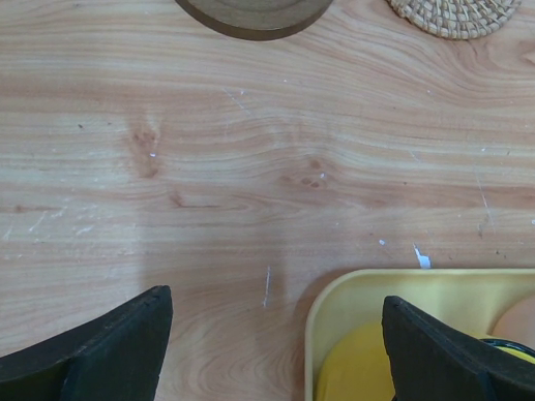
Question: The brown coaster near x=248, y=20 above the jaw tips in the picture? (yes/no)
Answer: Yes.

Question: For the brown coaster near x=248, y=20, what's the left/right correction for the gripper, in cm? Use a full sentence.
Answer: To line the gripper up with the brown coaster near x=248, y=20, it needs to move 1.8 cm to the left.

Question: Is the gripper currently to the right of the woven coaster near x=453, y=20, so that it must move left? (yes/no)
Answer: No

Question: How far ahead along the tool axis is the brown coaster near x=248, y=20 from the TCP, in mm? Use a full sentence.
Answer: The forward distance from the fingertips along the gripper's axis to the brown coaster near x=248, y=20 is 149 mm.

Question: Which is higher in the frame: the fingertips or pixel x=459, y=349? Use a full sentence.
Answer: In the frame, the fingertips appear higher than pixel x=459, y=349.

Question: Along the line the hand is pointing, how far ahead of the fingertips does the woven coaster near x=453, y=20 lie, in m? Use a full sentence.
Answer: Counting only the direction the gripper points, the woven coaster near x=453, y=20 is ahead of the jaw tips by 0.182 m.

